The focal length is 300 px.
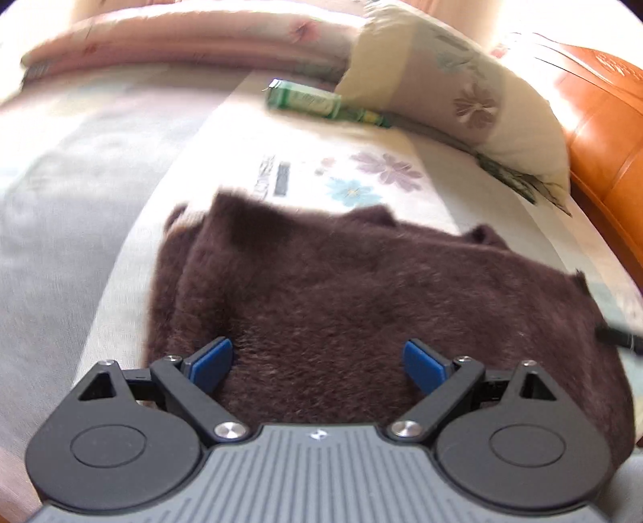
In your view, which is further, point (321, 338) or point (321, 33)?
point (321, 33)

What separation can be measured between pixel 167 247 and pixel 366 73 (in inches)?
20.52

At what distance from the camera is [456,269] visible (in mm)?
211

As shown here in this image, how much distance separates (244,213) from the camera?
0.19 metres

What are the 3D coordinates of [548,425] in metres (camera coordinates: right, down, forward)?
(0.055, 0.037, 0.048)

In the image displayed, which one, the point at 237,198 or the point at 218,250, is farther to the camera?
the point at 237,198

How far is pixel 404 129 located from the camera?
53.6 cm

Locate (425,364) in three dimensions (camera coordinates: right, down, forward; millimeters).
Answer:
(44, 38, 113)

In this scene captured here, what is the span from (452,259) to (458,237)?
0.09m

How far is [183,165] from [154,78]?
45.3 cm

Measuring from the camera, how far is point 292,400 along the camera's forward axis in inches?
5.03

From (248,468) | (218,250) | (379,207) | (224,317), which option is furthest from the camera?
(379,207)

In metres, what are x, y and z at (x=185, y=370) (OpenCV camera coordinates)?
(-0.045, 0.034, 0.091)

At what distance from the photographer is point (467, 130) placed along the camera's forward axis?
0.52 metres

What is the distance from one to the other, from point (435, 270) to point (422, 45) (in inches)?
21.21

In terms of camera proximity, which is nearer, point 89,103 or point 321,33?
point 89,103

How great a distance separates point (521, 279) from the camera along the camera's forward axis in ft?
0.73

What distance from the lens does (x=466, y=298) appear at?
7.60 inches

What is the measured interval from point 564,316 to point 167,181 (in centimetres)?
41.6

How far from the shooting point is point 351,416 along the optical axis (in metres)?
0.13

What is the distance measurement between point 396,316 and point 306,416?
0.08 m

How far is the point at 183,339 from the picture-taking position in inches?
4.92

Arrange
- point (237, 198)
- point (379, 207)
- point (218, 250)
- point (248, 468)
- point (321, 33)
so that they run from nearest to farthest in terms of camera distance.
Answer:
point (248, 468), point (218, 250), point (237, 198), point (379, 207), point (321, 33)
